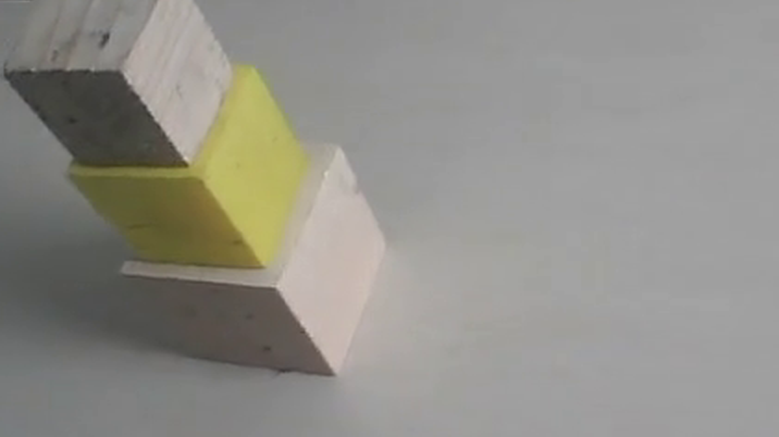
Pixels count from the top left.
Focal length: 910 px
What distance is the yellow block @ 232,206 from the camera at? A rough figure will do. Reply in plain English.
In this image, the depth of the yellow block @ 232,206 is roughly 36 cm.
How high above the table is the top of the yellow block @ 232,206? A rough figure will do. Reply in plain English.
The top of the yellow block @ 232,206 is 14 cm above the table.
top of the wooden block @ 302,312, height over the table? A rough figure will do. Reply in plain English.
The top of the wooden block @ 302,312 is 8 cm above the table.
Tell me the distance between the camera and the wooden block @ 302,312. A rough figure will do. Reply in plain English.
Relative to the camera, the wooden block @ 302,312 sits at a depth of 41 cm.
